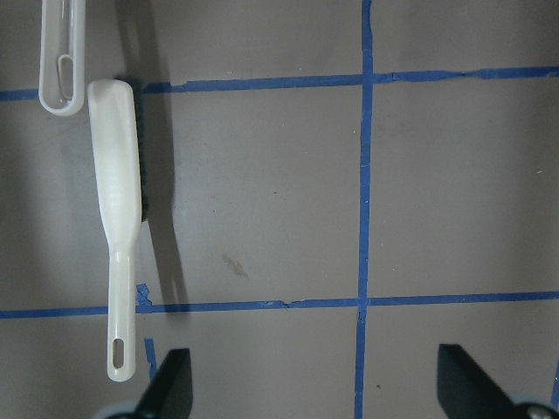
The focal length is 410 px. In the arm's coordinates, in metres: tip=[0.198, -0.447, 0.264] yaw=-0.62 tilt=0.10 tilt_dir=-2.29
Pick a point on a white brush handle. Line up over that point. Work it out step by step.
White brush handle: at (111, 98)
Where the gripper would land: (295, 210)
Offset right in the picture ≈ -0.156 m
Offset up in the picture ≈ 0.115 m
Picture right, in the arm's axes = (cos(yaw), sin(yaw)) = (cos(-0.62), sin(-0.62)) = (0.814, -0.581)
Picture up, in the arm's axes = (-sin(yaw), cos(yaw)) = (0.581, 0.814)
Move = offset right × picture right + offset up × picture up = -0.156 × (0.814, -0.581) + 0.115 × (0.581, 0.814) = (-0.060, 0.184) m
Goal = tip + move = (0.198, -0.447) + (-0.060, 0.184) = (0.138, -0.263) m
Length of the move = √((-0.060)² + 0.184²) = 0.194 m
Lined up before the move (within 0.02 m)? 0.194 ≥ 0.02, so no
